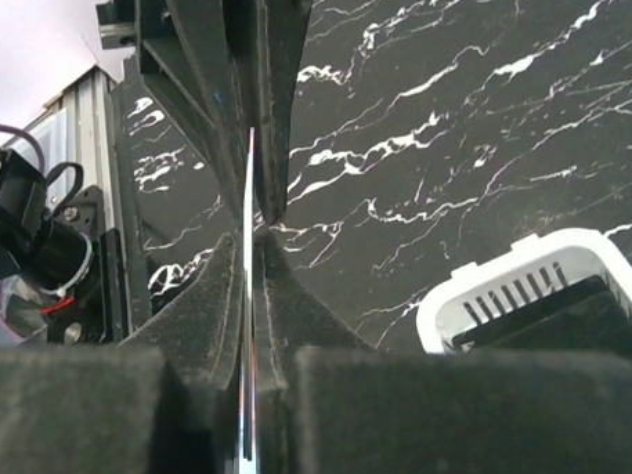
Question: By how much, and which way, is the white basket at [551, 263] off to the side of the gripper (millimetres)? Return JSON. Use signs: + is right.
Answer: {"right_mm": 159}

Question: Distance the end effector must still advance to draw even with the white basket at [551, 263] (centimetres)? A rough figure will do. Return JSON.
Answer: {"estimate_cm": 8}

